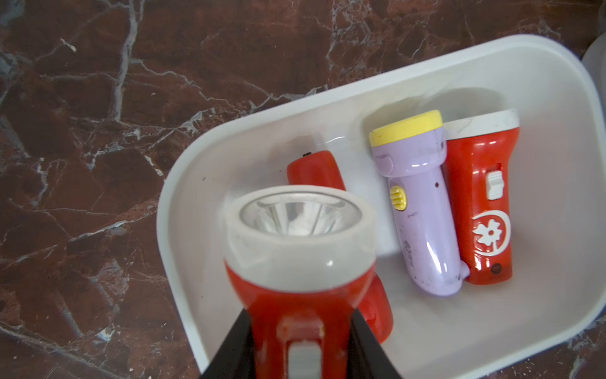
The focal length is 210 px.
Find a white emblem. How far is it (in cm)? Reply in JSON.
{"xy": [489, 231], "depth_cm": 14.8}
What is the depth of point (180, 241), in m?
0.108
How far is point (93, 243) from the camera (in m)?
0.160
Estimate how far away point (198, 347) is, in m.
0.105
